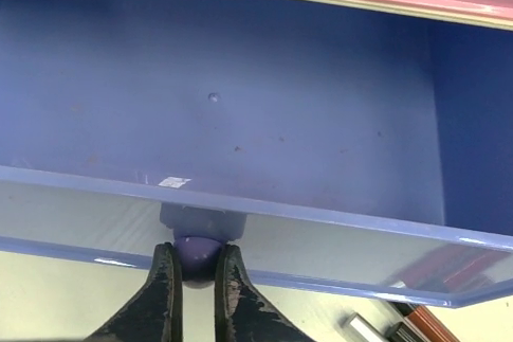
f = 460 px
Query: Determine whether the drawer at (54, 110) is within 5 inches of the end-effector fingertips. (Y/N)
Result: Y
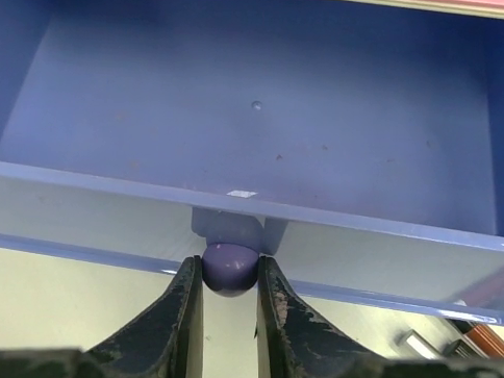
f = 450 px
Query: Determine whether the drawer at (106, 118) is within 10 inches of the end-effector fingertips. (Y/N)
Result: Y
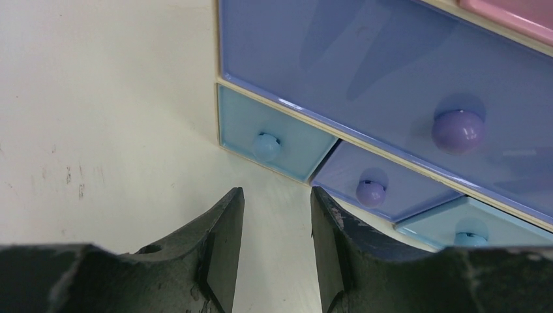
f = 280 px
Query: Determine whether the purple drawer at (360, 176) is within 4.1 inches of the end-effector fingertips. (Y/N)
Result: Y
